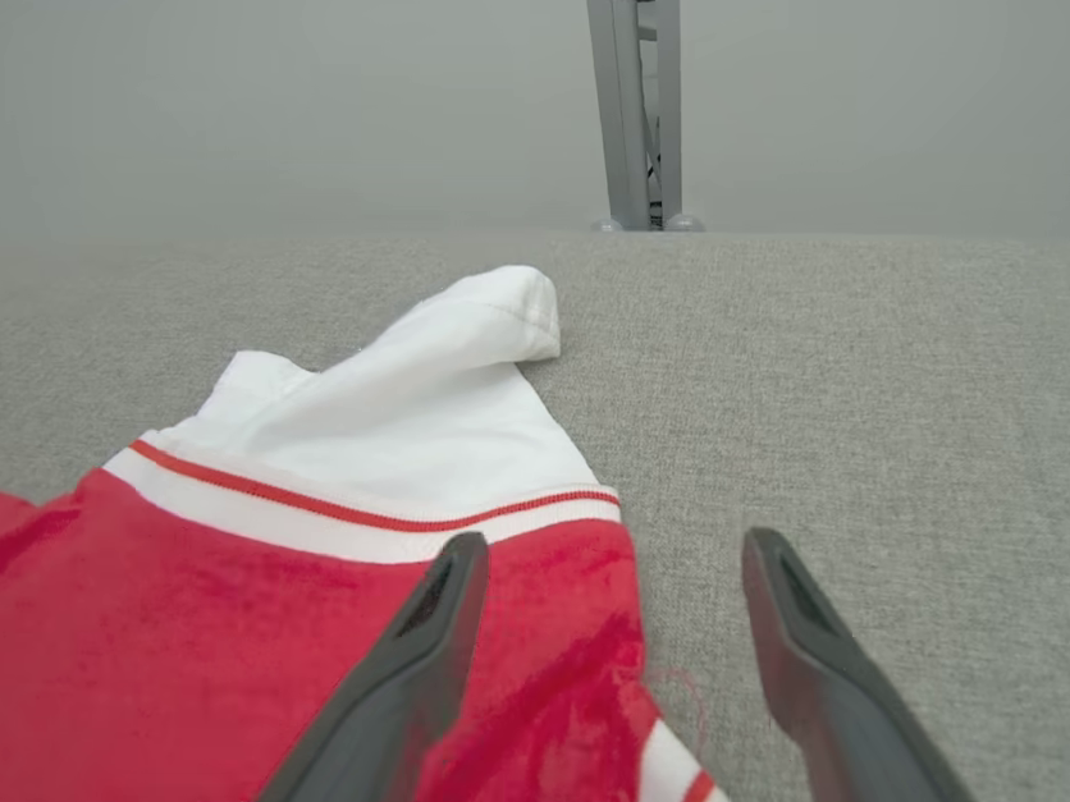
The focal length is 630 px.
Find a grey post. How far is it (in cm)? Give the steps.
Position in the image: (634, 109)
Edge pixels: (597, 109), (681, 104)
Span in pixels = √((681 - 597)² + (109 - 104)²) = 84 px
Real span ≈ 6.8 cm
Depth = focal length × real span / span in pixels = 630 × 6.8 / 84 = 51.0 cm
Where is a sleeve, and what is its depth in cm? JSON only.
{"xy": [403, 392], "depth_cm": 18.9}
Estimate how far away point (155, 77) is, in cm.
55.3
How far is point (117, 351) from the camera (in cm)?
25.3
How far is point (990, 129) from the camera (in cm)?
47.2
